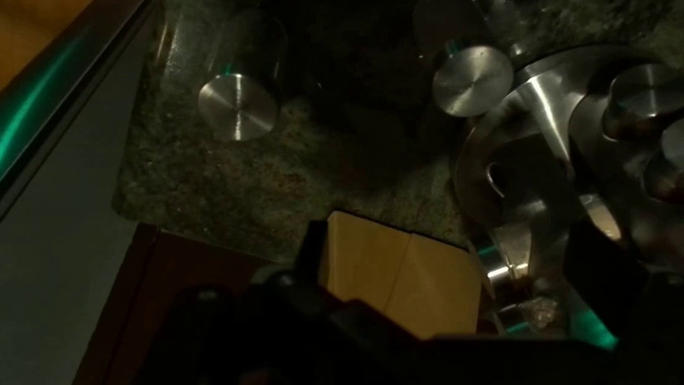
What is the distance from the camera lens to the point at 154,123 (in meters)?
0.35

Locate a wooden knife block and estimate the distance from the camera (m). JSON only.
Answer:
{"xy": [394, 270], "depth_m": 0.422}

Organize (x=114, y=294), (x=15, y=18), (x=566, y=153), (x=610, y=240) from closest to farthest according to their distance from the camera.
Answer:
(x=610, y=240), (x=566, y=153), (x=114, y=294), (x=15, y=18)

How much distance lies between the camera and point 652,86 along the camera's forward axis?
261mm

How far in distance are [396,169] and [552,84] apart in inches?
5.60

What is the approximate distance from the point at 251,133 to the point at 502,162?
180 millimetres

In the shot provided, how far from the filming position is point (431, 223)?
44.4 centimetres

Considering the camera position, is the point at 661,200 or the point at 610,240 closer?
the point at 610,240

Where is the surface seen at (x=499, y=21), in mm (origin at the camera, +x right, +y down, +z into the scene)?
(110, -120, 305)

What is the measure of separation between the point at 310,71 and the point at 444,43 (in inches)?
4.57

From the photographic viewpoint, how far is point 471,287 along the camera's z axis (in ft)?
1.52

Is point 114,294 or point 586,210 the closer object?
point 586,210

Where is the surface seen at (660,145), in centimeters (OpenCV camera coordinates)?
(17.1, -2.5, 23.0)

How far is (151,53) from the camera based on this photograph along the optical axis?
31.4cm

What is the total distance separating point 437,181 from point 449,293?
0.12m

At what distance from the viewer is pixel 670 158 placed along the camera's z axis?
0.22m

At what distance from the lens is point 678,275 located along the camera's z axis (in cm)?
11.3

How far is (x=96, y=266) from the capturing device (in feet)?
1.44
